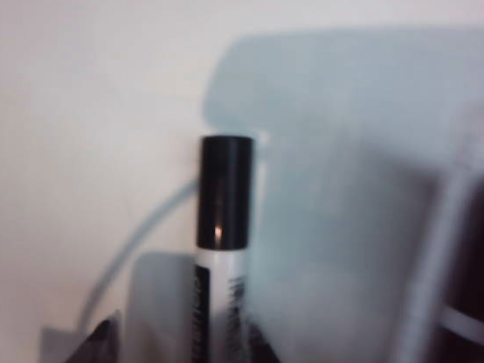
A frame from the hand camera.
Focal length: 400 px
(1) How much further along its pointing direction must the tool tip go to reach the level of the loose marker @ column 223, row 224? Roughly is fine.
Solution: 0.02 meters more.
